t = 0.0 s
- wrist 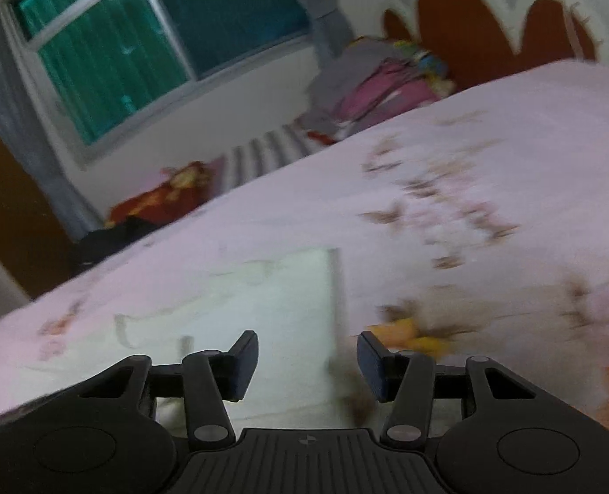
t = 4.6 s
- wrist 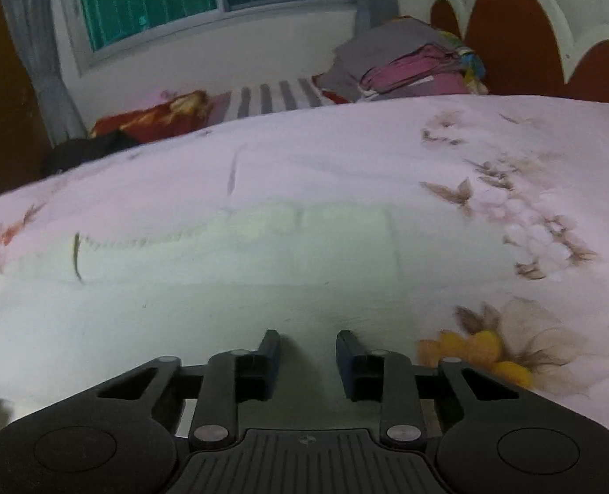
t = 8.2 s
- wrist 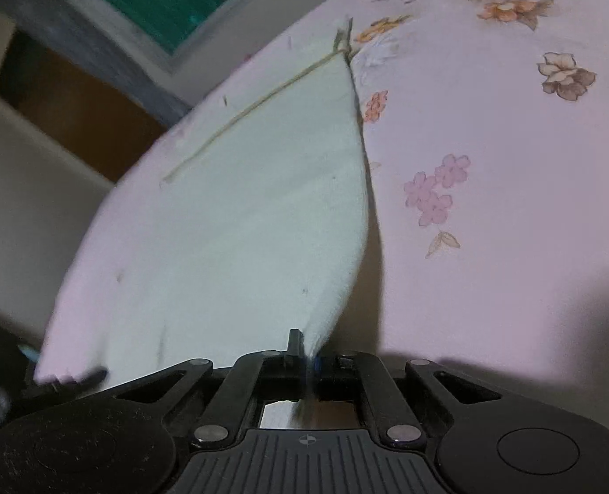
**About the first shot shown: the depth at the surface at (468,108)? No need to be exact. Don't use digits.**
forty-six centimetres

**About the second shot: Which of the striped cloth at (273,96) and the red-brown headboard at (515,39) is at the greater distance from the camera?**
the striped cloth

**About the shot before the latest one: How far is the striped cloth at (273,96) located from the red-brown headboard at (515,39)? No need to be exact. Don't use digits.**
one hundred seven centimetres

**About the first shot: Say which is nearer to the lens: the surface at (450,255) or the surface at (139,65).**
the surface at (450,255)

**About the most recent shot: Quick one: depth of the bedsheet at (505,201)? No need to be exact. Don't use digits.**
twelve centimetres

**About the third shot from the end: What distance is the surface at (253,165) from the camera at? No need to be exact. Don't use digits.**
one hundred forty-three centimetres

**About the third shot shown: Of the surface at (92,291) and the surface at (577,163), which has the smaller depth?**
the surface at (577,163)

